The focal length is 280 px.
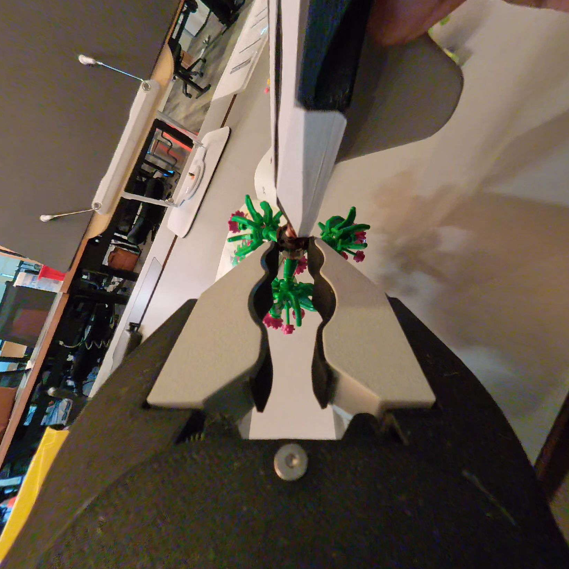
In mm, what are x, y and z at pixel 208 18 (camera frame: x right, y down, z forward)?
(-1316, -4648, 4703)

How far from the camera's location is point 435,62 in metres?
0.08

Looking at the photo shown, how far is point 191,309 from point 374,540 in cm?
7.2

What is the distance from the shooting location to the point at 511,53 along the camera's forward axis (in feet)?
0.51

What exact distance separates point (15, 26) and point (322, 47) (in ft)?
1.81

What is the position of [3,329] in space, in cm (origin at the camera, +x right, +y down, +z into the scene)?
(-203.8, 31.7, 215.1)

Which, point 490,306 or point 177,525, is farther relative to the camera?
point 490,306

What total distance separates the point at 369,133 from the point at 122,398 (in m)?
0.10

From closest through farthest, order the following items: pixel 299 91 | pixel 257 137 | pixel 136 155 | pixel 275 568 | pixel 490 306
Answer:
pixel 275 568 < pixel 299 91 < pixel 490 306 < pixel 257 137 < pixel 136 155

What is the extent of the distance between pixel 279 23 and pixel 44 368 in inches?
91.55

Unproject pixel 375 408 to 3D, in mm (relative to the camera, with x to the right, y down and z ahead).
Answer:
(21, 28, 65)

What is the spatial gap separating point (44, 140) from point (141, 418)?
53.0 cm

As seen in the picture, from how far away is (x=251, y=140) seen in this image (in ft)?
1.38

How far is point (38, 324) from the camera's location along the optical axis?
7.161 ft

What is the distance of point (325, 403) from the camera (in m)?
0.18

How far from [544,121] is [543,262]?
0.08 m

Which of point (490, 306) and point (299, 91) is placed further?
point (490, 306)

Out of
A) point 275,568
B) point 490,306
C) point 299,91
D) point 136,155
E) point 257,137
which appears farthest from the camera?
point 136,155

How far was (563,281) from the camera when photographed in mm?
116

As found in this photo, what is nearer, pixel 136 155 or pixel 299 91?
pixel 299 91

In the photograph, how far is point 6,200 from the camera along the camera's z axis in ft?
1.44

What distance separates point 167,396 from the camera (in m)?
0.07

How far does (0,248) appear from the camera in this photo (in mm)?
4069
